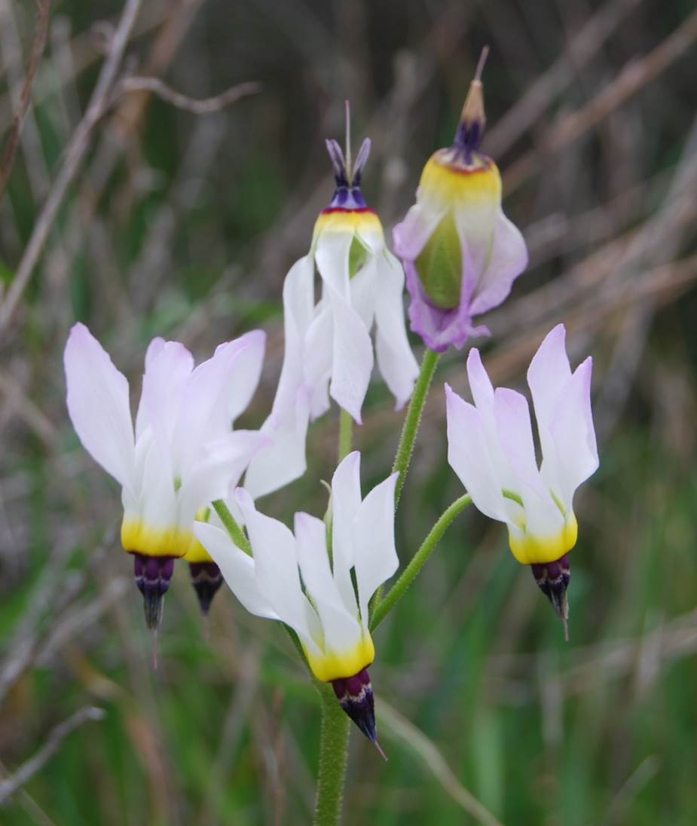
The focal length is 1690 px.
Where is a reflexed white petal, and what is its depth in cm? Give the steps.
Position in the image: (100, 405)
Edges: (75, 325), (125, 485)
Apparent span = √((125 − 75)² + (485 − 325)²) = 168 px
Physical span ≈ 1.4 cm
Distance from the camera = focal length × physical span ÷ apparent span = 1690 × 1.4 ÷ 168 = 14.1 cm
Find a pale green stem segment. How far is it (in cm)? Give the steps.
Position in the image: (410, 433)
Edges: (370, 610), (429, 350)
Apparent span = √((429 − 370)² + (610 − 350)²) = 267 px
Physical span ≈ 2.2 cm
Distance from the camera = focal length × physical span ÷ apparent span = 1690 × 2.2 ÷ 267 = 13.9 cm
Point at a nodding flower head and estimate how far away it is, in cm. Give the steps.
Position in the image: (337, 324)
Edges: (298, 475), (367, 139)
Apparent span = √((367 − 298)² + (475 − 139)²) = 343 px
Physical span ≈ 3.0 cm
Distance from the camera = focal length × physical span ÷ apparent span = 1690 × 3.0 ÷ 343 = 14.8 cm
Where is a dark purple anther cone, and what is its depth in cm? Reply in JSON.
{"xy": [359, 703], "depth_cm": 13.3}
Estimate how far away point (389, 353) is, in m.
0.152
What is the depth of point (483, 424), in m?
0.137
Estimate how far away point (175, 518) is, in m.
0.138
